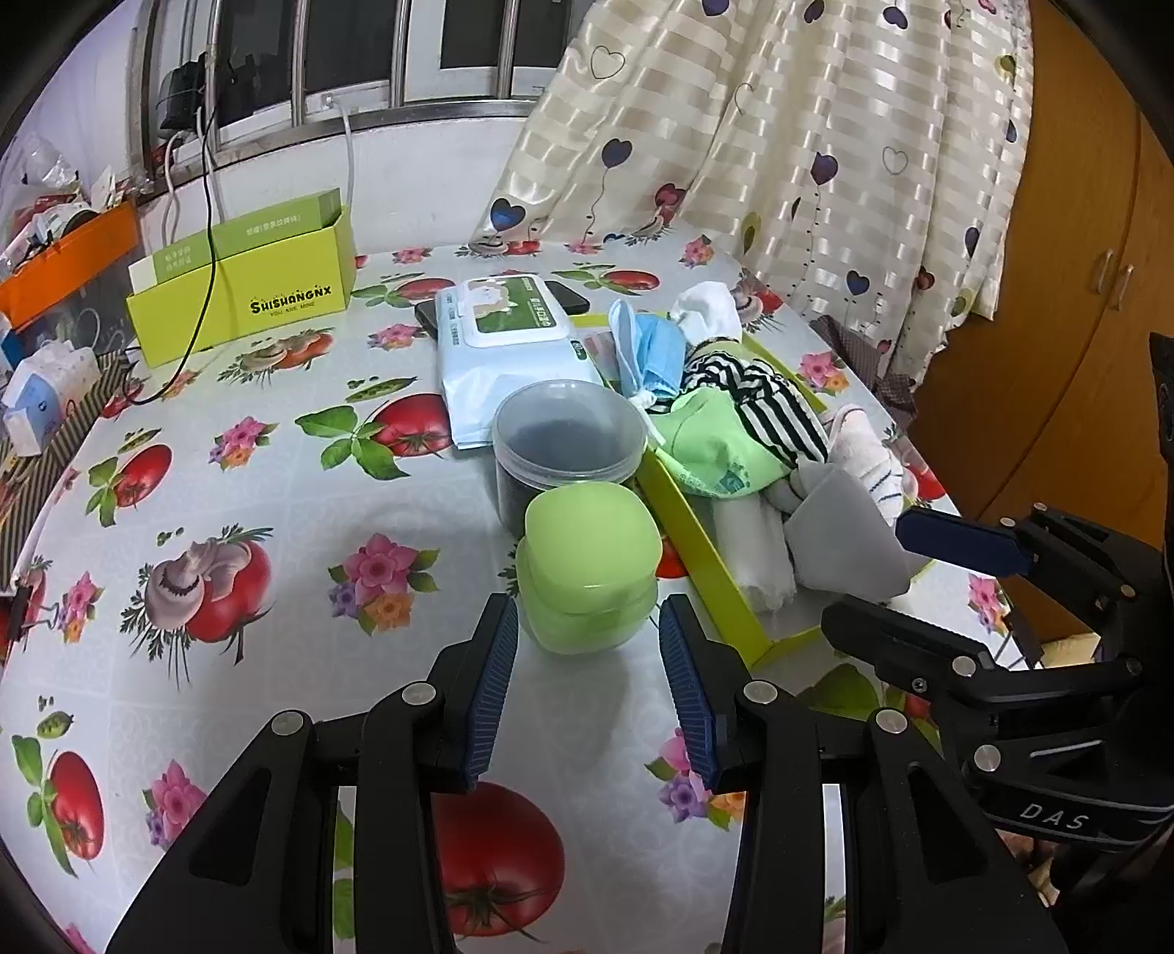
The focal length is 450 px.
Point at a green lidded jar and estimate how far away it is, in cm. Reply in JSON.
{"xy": [587, 557], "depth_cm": 15.3}
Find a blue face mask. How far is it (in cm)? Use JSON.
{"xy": [650, 352], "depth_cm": 25.4}
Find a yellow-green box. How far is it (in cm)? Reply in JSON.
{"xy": [243, 287], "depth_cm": 32.9}
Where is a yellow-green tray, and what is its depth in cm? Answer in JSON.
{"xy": [698, 543], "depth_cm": 20.6}
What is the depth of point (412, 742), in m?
0.065
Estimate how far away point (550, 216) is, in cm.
53.7
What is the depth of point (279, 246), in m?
0.320
